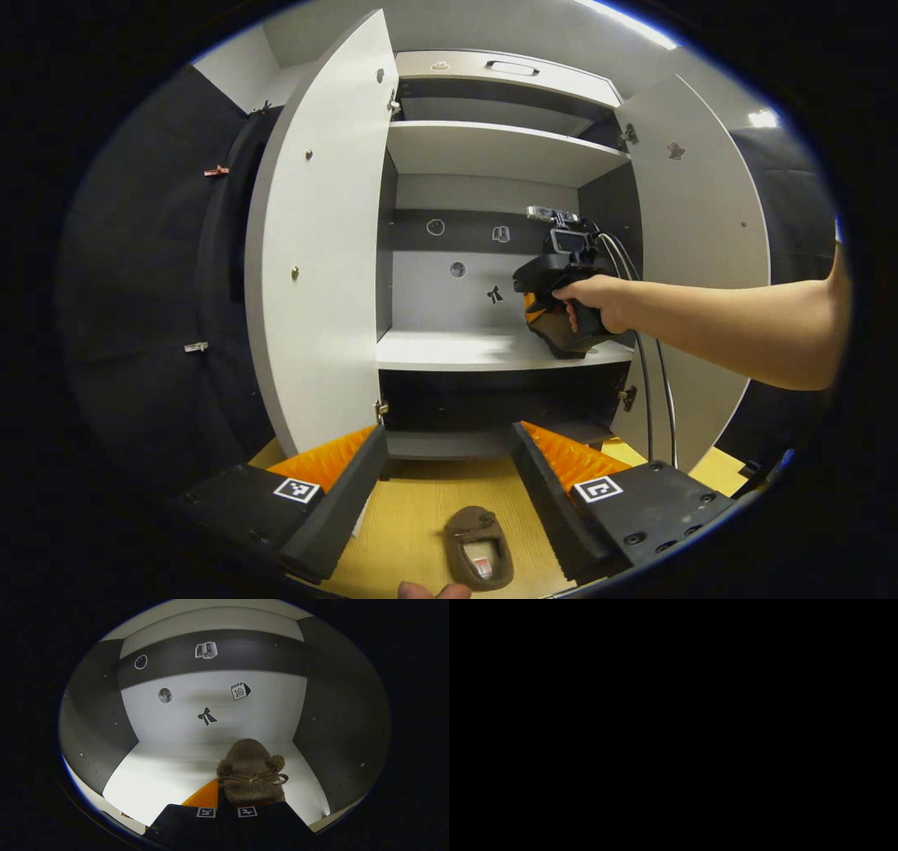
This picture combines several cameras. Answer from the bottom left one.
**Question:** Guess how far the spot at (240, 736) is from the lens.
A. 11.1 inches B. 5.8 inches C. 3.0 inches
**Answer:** A

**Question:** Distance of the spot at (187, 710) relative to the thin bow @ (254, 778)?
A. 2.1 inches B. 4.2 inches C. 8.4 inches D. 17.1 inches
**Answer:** C

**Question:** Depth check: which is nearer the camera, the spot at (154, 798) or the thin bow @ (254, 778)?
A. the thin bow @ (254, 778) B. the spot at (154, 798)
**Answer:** A

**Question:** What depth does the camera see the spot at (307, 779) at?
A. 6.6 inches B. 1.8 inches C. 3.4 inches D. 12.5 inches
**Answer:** A

